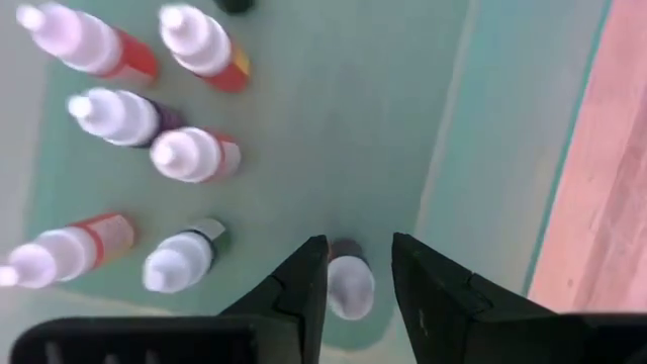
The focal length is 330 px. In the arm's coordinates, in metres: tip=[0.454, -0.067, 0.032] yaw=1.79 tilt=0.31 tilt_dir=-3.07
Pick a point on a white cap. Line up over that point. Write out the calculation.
White cap: pixel (351, 281)
Spot straight below the gripper: (345, 223)
Offset right in the image ≈ -0.003 m
Offset up in the image ≈ -0.012 m
Image right, in the arm's axes = (cos(yaw), sin(yaw)) = (cos(1.79), sin(1.79)) = (-0.217, 0.976)
Image up, in the arm's axes = (-sin(yaw), cos(yaw)) = (-0.976, -0.217)
Move = offset right × image right + offset up × image up = -0.003 × (-0.217, 0.976) + (-0.012) × (-0.976, -0.217) = (0.012, 0.000) m
Goal = tip + move = (0.454, -0.067) + (0.012, 0.000) = (0.466, -0.067) m
Length of the move = √(0.012² + 0.000²) = 0.012 m
Lined up already (within 0.02 m)? 0.012 < 0.02, so yes
